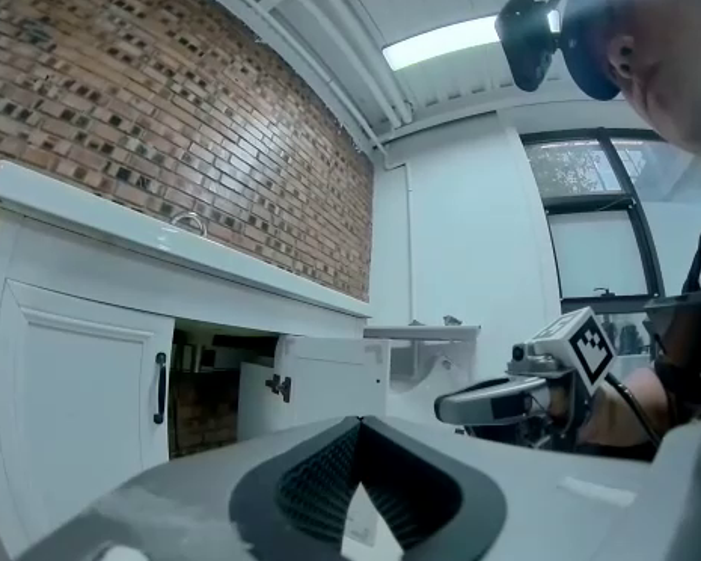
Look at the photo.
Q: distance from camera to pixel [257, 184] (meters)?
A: 1.063 meters.
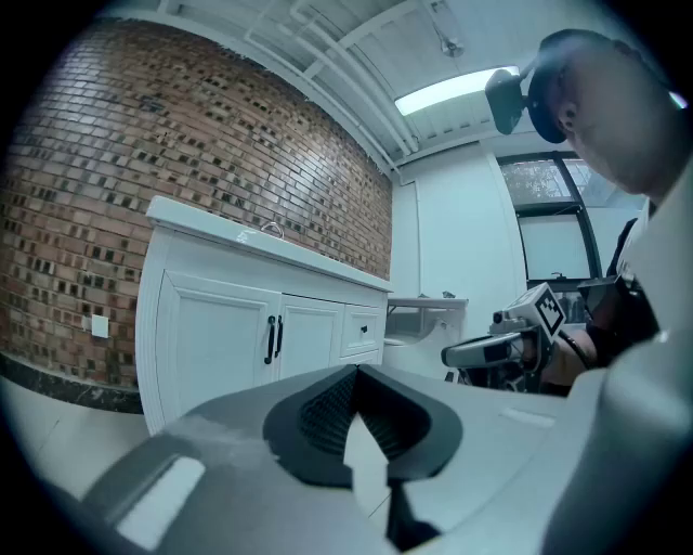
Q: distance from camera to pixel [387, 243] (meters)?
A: 1.846 meters.
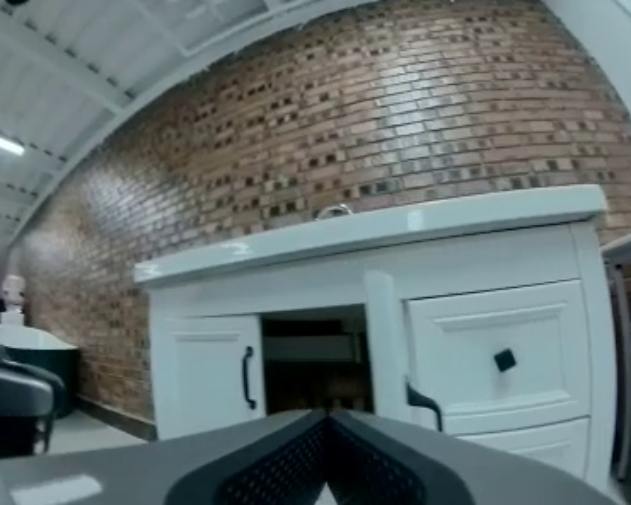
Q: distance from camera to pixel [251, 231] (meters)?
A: 1.142 meters.
